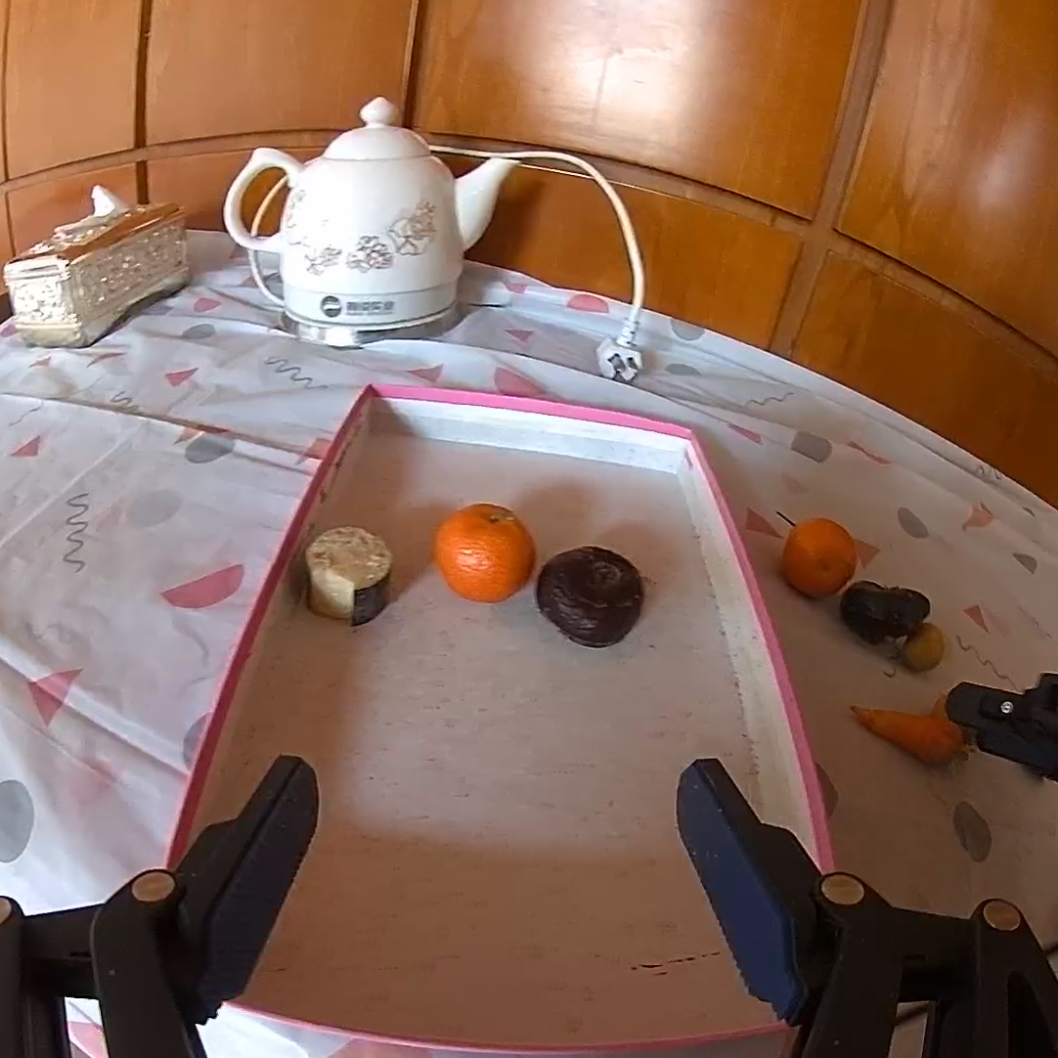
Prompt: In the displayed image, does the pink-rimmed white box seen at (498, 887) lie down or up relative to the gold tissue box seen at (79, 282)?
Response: Down.

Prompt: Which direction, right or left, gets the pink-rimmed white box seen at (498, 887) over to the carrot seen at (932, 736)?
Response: Right.

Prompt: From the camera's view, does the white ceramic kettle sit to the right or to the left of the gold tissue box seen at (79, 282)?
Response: Right.

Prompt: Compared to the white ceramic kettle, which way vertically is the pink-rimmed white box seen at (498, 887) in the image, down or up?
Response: Down.

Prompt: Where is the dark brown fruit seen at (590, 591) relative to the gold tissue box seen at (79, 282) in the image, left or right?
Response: Right.

